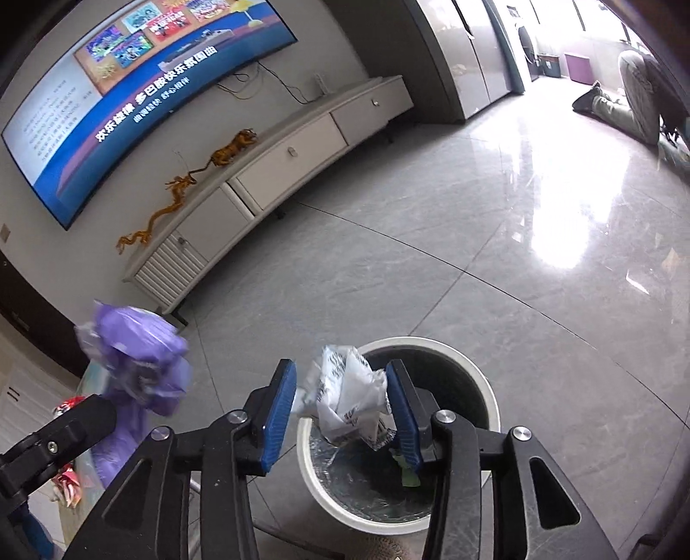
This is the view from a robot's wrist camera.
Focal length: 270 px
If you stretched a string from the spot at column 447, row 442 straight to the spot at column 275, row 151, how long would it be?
49.0 inches
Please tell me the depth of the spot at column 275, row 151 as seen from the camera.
40.8 inches
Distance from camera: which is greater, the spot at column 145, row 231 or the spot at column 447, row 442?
The spot at column 145, row 231
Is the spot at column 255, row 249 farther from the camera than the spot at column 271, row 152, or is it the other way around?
The spot at column 255, row 249
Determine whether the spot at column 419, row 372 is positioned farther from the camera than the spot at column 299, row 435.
Yes
